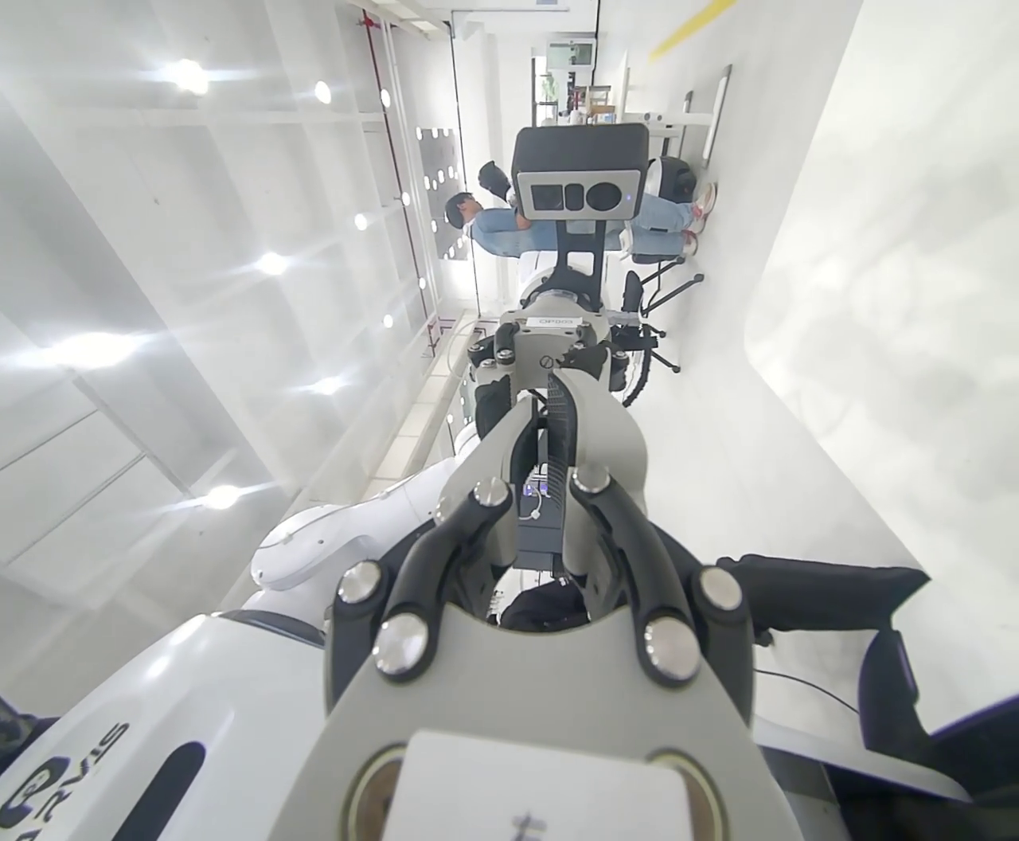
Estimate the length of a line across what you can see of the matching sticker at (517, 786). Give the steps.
Actual span ≈ 3.5 cm
Opposite edges: (396, 786), (685, 786)
Apparent span = 685 - 396 = 289 px
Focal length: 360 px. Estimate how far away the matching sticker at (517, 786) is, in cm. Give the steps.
Distance from the camera = focal length * actual span / apparent span = 360 * 3.5 / 289 = 4.4 cm
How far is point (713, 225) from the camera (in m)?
2.043
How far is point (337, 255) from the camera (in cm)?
485.3
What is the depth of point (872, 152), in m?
0.253
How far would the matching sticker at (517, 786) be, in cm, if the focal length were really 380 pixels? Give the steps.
Distance from the camera = focal length * actual span / apparent span = 380 * 3.5 / 289 = 4.6 cm
